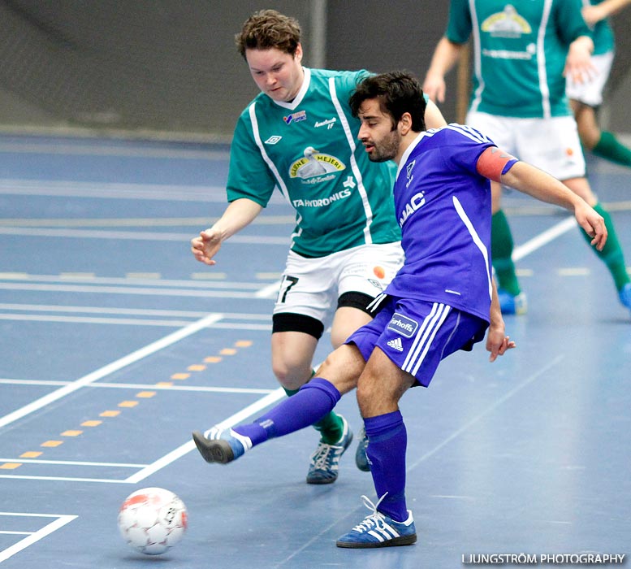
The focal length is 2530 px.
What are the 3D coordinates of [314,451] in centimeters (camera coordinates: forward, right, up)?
(1109, 0, -73)

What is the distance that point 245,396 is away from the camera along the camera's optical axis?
13.0m

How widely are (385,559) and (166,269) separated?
11819 millimetres

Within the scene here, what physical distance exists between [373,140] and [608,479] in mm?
2196

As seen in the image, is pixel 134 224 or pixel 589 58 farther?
pixel 134 224

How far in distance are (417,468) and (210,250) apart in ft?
4.85

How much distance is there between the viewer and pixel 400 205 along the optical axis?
8992 mm

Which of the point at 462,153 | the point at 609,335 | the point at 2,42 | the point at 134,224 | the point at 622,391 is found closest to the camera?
the point at 462,153

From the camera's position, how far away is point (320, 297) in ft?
34.3

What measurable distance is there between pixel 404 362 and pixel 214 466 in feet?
8.17

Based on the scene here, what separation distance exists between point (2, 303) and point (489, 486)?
319 inches

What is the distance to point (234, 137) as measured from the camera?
1073cm

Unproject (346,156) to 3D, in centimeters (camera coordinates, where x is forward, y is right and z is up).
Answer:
(1037, 13, 52)

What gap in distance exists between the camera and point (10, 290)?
18.4 meters

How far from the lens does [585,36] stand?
51.4 feet

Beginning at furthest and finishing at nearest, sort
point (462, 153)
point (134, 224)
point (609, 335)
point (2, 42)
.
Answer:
1. point (2, 42)
2. point (134, 224)
3. point (609, 335)
4. point (462, 153)

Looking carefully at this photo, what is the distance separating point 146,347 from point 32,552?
6.68 metres

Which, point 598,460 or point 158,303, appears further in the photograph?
point 158,303

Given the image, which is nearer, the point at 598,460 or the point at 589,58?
the point at 598,460

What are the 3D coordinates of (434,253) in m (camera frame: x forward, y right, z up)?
(8.61, 0.41, 0.11)

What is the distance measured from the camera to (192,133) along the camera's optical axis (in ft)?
133

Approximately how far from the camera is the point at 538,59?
1683 centimetres

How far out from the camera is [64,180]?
30.8 m
